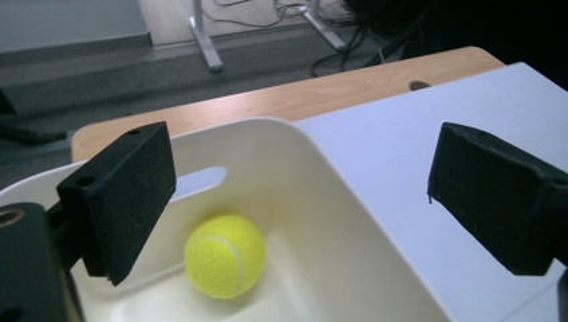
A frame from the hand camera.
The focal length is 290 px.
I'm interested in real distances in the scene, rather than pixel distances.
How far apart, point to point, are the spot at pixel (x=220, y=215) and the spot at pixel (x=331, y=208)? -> 4.0 inches.
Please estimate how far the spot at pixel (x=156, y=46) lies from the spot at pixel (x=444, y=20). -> 60.1 inches.
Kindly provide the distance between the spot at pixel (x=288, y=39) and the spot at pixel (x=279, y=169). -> 69.8 inches.
